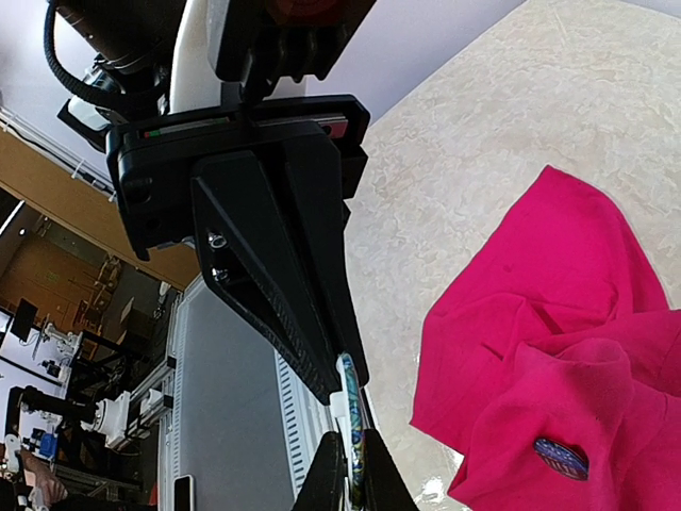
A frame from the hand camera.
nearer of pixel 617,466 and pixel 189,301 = Pixel 617,466.
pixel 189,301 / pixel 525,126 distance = 87.8 cm.
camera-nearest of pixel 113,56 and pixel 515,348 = Pixel 113,56.
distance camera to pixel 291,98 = 12.6 cm.
